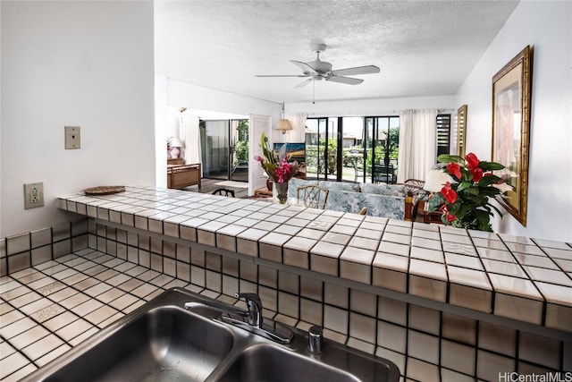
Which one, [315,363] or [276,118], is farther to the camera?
[276,118]

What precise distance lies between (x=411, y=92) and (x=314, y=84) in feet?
7.27

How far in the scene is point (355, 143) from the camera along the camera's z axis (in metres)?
7.55

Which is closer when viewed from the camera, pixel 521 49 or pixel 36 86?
pixel 36 86

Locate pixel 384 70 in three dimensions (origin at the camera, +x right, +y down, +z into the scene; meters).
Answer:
(1.43, -1.75, 4.33)

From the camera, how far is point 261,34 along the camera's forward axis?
9.73 ft

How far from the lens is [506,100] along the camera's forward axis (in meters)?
2.28

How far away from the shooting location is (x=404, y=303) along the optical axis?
2.40 ft

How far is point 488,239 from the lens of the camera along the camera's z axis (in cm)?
85

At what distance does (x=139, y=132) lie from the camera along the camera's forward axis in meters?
1.69

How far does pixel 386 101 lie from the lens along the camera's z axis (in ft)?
23.0

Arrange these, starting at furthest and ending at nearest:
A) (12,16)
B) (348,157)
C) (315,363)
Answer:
1. (348,157)
2. (12,16)
3. (315,363)

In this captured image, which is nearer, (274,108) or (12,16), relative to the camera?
(12,16)

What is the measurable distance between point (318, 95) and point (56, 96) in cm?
600

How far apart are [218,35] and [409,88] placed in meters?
4.08

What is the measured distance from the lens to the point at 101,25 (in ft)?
4.75

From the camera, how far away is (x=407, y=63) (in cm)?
394

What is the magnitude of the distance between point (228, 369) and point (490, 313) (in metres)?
0.57

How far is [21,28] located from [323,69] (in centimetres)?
271

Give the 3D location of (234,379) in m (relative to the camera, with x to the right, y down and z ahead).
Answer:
(-0.12, 0.45, 0.72)

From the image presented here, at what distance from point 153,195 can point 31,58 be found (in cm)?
71

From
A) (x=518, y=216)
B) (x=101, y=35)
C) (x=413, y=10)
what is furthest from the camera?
(x=413, y=10)

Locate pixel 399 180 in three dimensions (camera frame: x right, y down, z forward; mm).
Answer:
(2649, -249, 6941)
